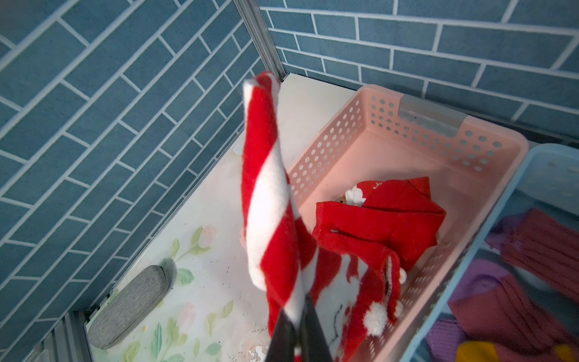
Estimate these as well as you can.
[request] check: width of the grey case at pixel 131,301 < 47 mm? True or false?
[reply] False
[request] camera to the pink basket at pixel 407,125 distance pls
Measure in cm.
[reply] 31
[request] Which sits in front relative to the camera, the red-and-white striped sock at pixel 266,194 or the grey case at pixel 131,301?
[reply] red-and-white striped sock
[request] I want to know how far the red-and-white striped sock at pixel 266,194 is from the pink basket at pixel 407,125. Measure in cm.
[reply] 31
